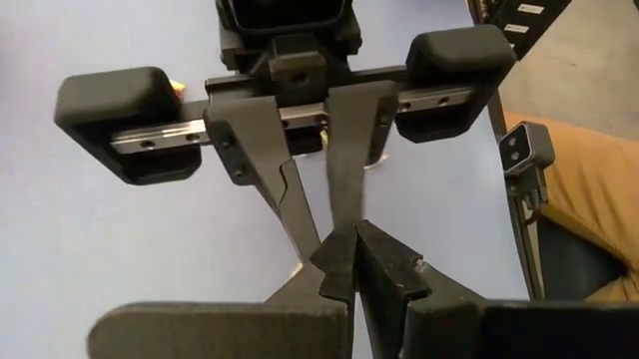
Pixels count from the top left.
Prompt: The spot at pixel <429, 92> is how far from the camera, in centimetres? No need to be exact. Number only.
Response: 15

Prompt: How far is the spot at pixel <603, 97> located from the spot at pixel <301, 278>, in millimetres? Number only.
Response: 1969

